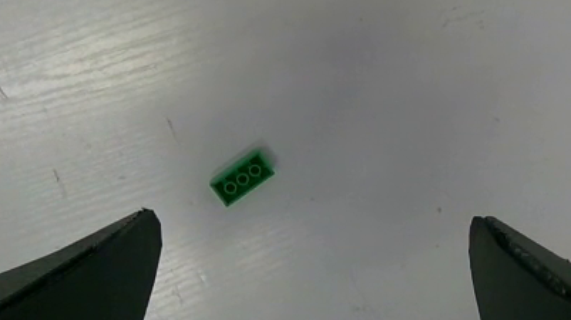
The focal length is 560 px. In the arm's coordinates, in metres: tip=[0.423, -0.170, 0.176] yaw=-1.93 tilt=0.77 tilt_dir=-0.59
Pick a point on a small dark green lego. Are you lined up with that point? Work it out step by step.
Small dark green lego: pixel (254, 169)
Where the gripper would land if lowered vertically: (264, 150)
Error right in the image ≈ -0.006 m
Error up in the image ≈ -0.011 m
Image right, in the arm's axes = (cos(yaw), sin(yaw)) = (cos(-1.93), sin(-1.93)) = (-0.352, -0.936)
Image up, in the arm's axes = (-sin(yaw), cos(yaw)) = (0.936, -0.352)
Move = error right × image right + error up × image up = -0.006 × (-0.352, -0.936) + (-0.011) × (0.936, -0.352) = (-0.008, 0.009) m
Target = tip + move = (0.423, -0.170) + (-0.008, 0.009) = (0.415, -0.161) m
Length of the move = √((-0.008)² + 0.009²) = 0.012 m
Lined up (within 0.02 m)? 0.012 < 0.02, so yes
